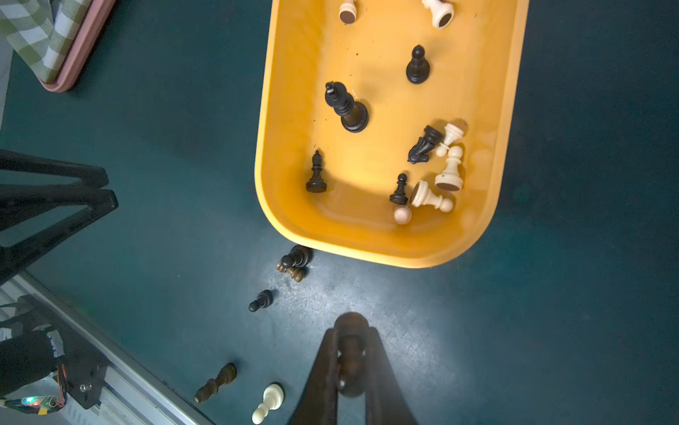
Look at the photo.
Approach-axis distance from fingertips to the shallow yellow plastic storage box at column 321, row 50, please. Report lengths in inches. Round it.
8 inches
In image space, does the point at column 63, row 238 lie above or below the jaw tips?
Above
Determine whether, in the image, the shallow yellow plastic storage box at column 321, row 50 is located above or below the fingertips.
Above
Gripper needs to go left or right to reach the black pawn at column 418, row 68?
Right
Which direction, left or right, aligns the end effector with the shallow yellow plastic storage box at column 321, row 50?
Left
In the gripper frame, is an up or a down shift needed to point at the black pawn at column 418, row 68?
Up
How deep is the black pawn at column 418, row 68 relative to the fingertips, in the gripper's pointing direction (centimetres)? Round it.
16 centimetres
